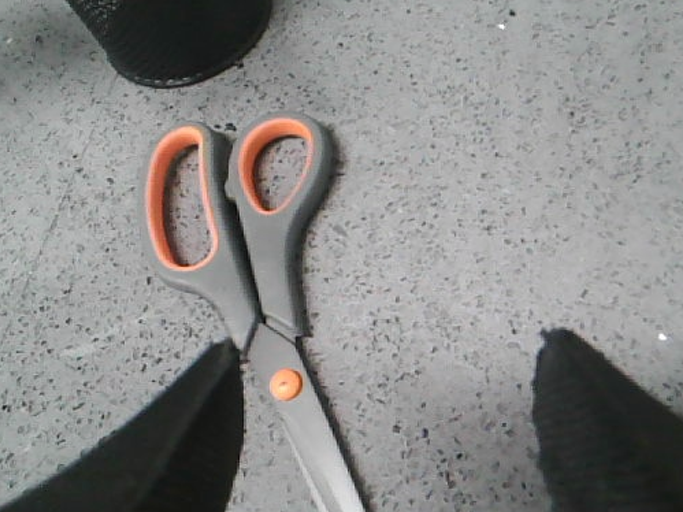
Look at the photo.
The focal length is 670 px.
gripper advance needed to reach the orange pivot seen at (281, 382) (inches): 3.4
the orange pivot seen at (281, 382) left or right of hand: left
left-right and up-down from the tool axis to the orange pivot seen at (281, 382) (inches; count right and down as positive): [-1.4, 2.4]
